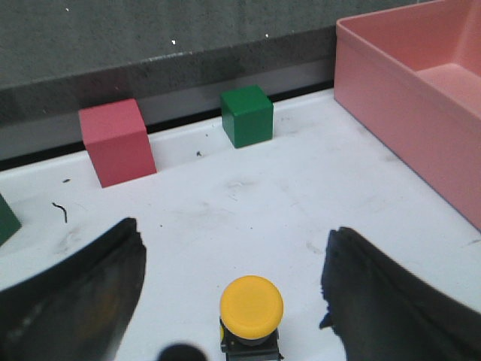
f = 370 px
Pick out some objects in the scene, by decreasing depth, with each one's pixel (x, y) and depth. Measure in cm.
- green block: [246, 113], 40.9 cm
- red block: [115, 138], 36.0 cm
- pink plastic bin: [411, 75], 35.5 cm
- green block: [9, 224], 34.1 cm

